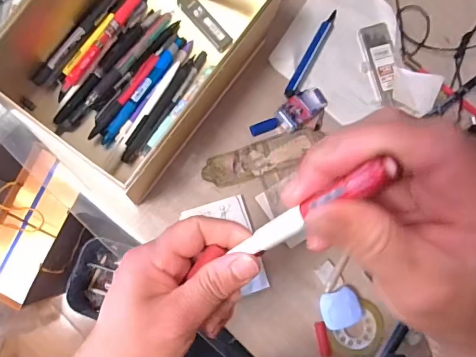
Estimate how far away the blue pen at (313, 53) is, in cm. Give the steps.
Opposite edges: (334, 10), (287, 98)
Actual span parallel to the image plane ≈ 11.4 cm
Span in pixels = √((334 − 287)² + (98 − 10)²) = 100 px
Focal length ≈ 420 px
Depth = focal length × actual span / span in pixels = 420 × 11.4 / 100 = 47.9 cm
